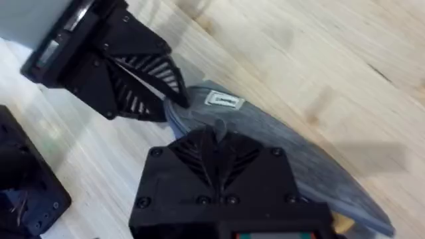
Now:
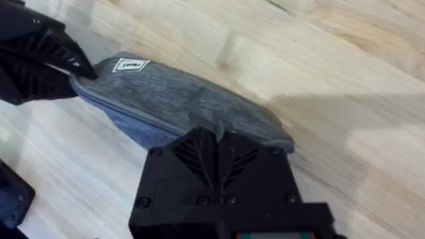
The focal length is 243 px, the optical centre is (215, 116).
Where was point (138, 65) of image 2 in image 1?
[233, 102]
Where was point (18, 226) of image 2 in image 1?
[41, 235]
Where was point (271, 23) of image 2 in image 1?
[371, 89]
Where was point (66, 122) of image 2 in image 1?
[126, 136]
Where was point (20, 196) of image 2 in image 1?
[55, 202]
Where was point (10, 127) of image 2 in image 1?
[64, 126]
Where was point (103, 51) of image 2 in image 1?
[186, 75]
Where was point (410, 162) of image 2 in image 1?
out of view
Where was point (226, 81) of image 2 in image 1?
[312, 135]
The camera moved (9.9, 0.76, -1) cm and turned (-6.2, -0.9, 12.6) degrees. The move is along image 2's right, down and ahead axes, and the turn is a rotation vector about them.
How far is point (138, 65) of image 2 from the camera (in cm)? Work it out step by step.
Match in image 1: (233, 102)
Lens distortion: small
Corrected for the turn = (233, 102) rotated by (6.2, 0.9, -12.6) degrees = (231, 71)
Shift in x = 231 - 138 = 93 px
Pixels from centre = 231 - 215 = 16 px
Depth = (focal length · move right - pixels from centre · move ahead) / shift = (243 · 9.9 - 16 · (-1)) / 93 = (2405.7 - (-16)) / 93 = 2421.7 / 93 = 26.0 cm
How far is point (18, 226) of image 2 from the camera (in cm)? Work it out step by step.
Match in image 1: (41, 235)
Lens distortion: small
Corrected for the turn = (41, 235) rotated by (6.2, 0.9, -12.6) degrees = (81, 235)
Shift in x = 81 - 18 = 63 px
Pixels from centre = 81 - 215 = -134 px
Depth = (focal length · move right - pixels from centre · move ahead) / shift = (243 · 9.9 - (-134) · (-1)) / 63 = (2405.7 - 134) / 63 = 2271.7 / 63 = 36.1 cm
